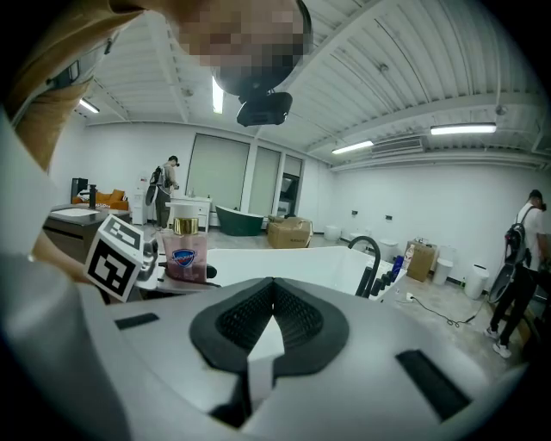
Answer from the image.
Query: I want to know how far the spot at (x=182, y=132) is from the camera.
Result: 274.5 cm
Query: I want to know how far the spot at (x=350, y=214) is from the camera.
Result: 398.8 cm
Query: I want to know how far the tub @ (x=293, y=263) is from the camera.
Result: 104.1 cm
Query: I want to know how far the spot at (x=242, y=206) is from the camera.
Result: 368.9 cm
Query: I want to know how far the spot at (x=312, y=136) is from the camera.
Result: 313.6 cm
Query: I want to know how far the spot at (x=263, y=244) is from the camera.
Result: 287.1 cm
